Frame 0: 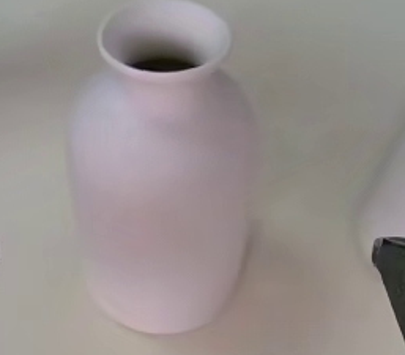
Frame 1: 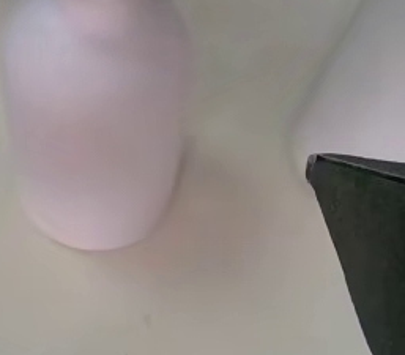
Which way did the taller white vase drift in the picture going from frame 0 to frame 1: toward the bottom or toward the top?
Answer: toward the top
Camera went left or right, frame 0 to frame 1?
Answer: right
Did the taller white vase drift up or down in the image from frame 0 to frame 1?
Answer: up
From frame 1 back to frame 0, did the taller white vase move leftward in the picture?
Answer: no
